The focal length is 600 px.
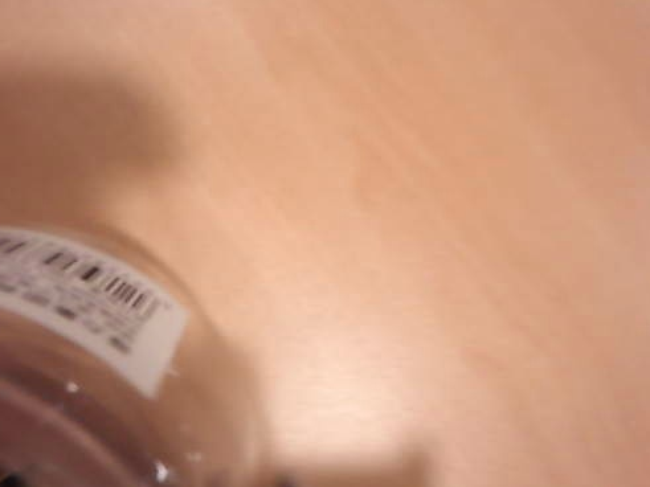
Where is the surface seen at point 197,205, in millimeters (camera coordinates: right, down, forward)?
(-33, -10, 155)

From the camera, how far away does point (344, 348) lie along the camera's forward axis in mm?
158

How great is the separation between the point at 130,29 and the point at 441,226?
97mm

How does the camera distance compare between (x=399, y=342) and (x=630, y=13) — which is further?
(x=630, y=13)

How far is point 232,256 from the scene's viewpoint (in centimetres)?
15.5

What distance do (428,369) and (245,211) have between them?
6.4cm

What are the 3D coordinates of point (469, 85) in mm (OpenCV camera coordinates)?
(40, -44, 171)

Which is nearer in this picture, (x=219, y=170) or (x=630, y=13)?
(x=219, y=170)

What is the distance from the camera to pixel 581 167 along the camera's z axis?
0.571 feet

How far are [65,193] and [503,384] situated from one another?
4.93 inches

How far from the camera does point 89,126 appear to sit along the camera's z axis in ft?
0.50

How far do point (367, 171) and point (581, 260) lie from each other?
0.07 metres

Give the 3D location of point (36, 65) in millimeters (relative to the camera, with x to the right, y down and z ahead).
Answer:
(-73, -45, 151)

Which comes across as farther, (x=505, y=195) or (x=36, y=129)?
(x=505, y=195)

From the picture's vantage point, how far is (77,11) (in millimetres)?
153

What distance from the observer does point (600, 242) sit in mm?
173

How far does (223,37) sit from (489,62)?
7.4 centimetres

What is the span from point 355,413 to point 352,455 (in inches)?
0.42

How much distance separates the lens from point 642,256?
0.574 feet

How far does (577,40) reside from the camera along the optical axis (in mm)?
177

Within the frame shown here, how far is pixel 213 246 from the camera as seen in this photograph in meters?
0.15
